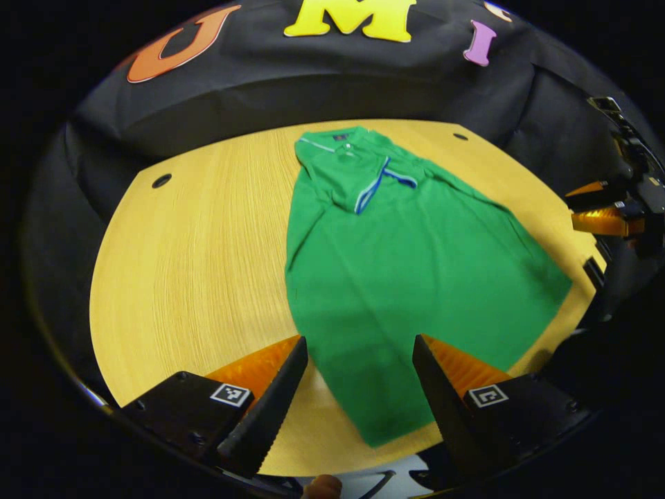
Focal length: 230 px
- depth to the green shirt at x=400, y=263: 9 inches
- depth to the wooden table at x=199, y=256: 10 inches
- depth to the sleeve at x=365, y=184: 12 inches
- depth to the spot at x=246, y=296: 9 inches
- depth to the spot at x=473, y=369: 3 inches
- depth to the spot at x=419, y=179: 13 inches
